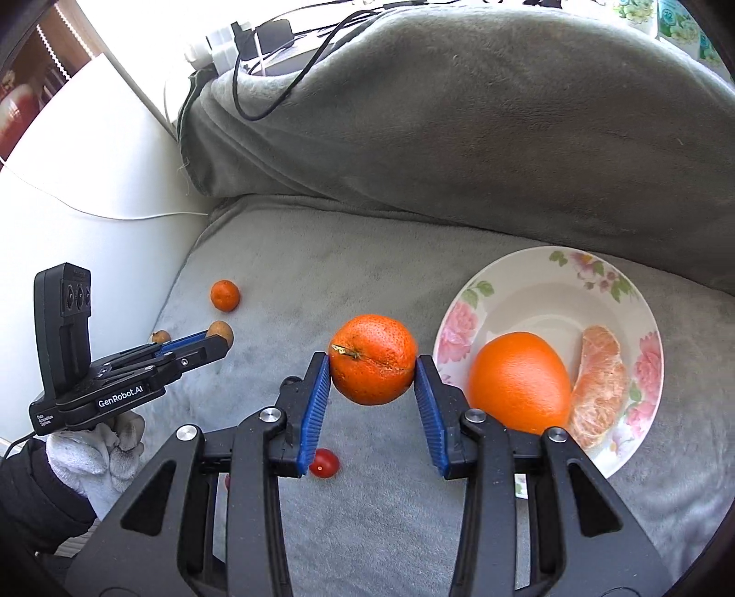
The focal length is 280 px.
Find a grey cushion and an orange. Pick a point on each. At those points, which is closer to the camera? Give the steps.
Grey cushion: at (376, 529), depth ≈ 15.7 cm
Orange: at (373, 351), depth ≈ 11.1 cm
Comparison: 11.1 < 15.7
Answer: orange
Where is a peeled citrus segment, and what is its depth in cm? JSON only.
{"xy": [601, 388], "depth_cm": 12.7}
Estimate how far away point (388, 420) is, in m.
0.201
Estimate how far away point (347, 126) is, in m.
0.186
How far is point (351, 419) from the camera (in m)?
0.211
